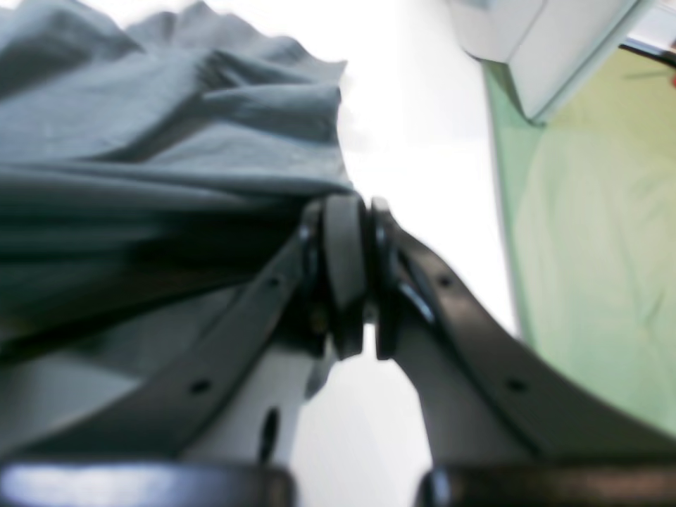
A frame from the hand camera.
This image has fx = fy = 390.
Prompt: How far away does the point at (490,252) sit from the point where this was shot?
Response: The camera's distance to the point at (490,252) comes out to 33.0 centimetres.

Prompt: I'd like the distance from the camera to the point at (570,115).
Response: The camera sees the point at (570,115) at a depth of 45.2 centimetres.

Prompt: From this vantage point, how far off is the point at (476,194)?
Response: In camera coordinates, the point at (476,194) has a depth of 36.0 centimetres.

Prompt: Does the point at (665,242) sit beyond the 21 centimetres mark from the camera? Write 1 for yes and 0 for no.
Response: 1

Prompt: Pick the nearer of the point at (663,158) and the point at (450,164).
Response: The nearer to the camera, of the point at (663,158) and the point at (450,164), is the point at (450,164).

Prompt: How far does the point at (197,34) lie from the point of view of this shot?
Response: In this image, the depth of the point at (197,34) is roughly 36.8 centimetres.

